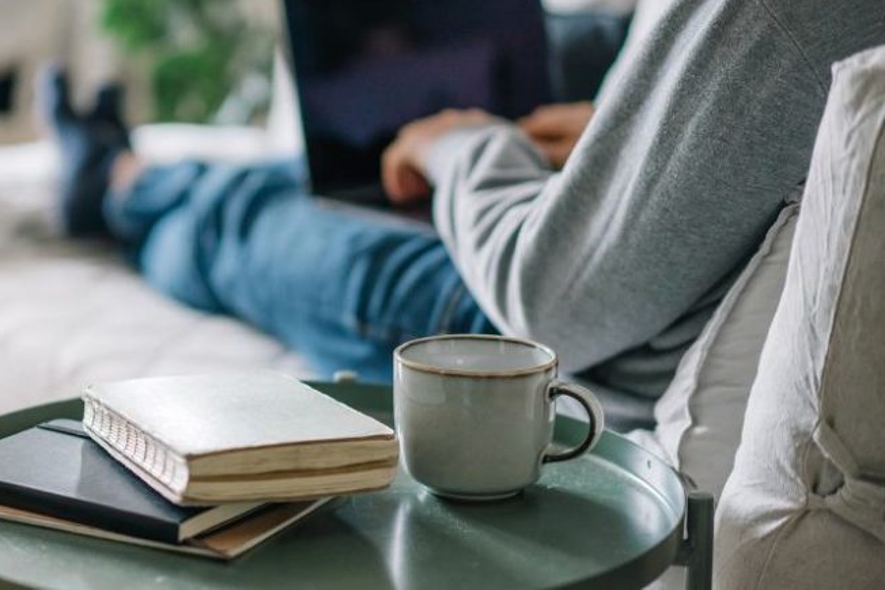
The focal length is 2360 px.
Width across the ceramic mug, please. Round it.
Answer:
About 0.1 meters, judging by the image.
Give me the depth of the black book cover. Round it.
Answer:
Maybe 1.5 meters.
